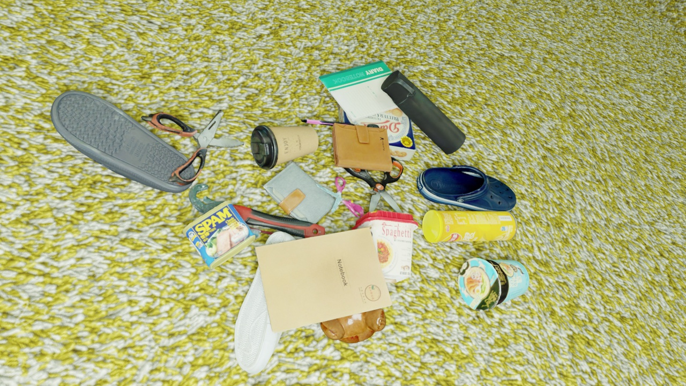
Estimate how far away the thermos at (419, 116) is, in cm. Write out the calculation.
Edge pixels: (387, 77), (459, 148)
Real size across the view ≈ 24.4 cm
Size in the image = sqrt((459 - 387)^2 + (148 - 77)^2) = 101 px
Focal length ≈ 490 px
Depth = focal length * real size / size in the image = 490 * 24.4 / 101 = 118.4 cm
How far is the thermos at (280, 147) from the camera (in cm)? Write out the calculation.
Edge pixels: (251, 147), (317, 147)
Real size across the view ≈ 14.1 cm
Size in the image = 317 - 251 = 66 px
Depth = focal length * real size / size in the image = 490 * 14.1 / 66 = 104.7 cm
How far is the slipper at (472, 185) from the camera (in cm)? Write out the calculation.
Edge pixels: (416, 179), (516, 200)
Real size across the view ≈ 24.1 cm
Size in the image = sqrt((516 - 416)^2 + (200 - 179)^2) = 102 px
Depth = focal length * real size / size in the image = 490 * 24.1 / 102 = 115.8 cm
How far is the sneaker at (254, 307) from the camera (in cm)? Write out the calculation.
Edge pixels: (273, 232), (252, 374)
Real size across the view ≈ 25.0 cm
Size in the image = sqrt((273 - 252)^2 + (374 - 232)^2) = 144 px
Depth = focal length * real size / size in the image = 490 * 25.0 / 144 = 85.1 cm
